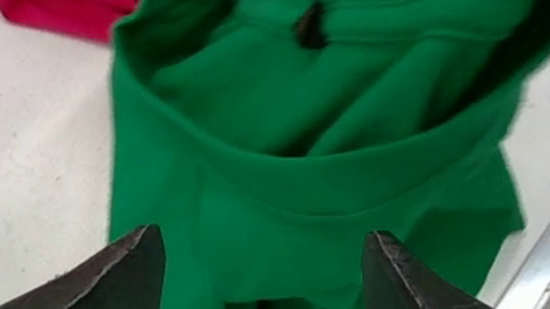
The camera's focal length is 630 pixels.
> Quick one: fingertip distance to the green cloth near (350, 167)? In centimeters, please. Format: JSON
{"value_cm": 3.7}
